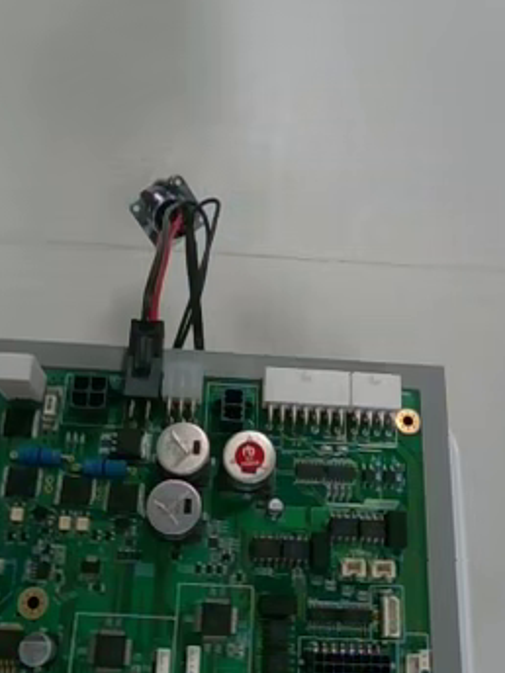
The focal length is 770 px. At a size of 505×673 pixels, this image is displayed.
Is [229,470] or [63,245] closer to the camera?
[229,470]

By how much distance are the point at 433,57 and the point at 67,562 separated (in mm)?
446

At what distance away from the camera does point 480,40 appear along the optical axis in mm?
562

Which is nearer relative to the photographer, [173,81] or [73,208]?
[73,208]

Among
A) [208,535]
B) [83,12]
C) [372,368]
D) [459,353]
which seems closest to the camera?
[208,535]

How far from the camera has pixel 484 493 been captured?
422 mm

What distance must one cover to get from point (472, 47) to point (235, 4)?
17.8cm

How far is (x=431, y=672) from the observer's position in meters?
0.26

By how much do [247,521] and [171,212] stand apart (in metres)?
0.17

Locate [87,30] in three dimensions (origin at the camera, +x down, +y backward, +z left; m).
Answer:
(-0.219, -0.541, 0.118)

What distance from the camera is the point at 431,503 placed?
277 millimetres

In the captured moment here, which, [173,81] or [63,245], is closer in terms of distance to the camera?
[63,245]

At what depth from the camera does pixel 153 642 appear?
0.841 feet

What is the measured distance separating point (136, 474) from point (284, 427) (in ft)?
0.18

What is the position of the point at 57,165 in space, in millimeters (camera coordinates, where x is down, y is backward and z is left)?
(-110, -492, 125)

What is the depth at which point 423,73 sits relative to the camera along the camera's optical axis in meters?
0.55

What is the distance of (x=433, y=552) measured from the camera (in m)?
0.27

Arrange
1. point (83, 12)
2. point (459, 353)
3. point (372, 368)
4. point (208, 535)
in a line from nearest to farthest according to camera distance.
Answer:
point (208, 535) < point (372, 368) < point (459, 353) < point (83, 12)

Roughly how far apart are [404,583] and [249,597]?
0.05 m

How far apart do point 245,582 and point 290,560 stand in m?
0.02

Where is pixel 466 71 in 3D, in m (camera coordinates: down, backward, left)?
(-0.192, -0.548, -0.155)

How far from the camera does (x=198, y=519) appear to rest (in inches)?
10.17

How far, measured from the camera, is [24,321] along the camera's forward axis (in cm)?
44.5
